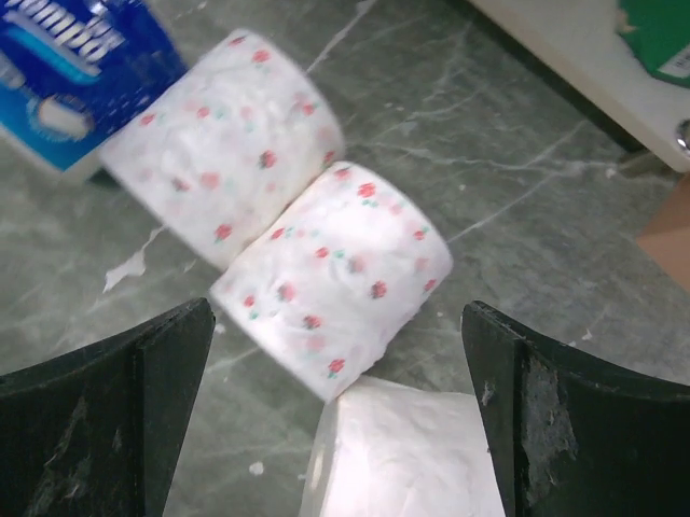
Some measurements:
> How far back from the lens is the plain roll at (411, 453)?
228 millimetres
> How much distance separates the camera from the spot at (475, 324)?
135 millimetres
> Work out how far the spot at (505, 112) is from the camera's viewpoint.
369 millimetres
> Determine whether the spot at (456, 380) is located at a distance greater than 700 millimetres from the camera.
Nope
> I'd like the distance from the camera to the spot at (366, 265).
232 millimetres
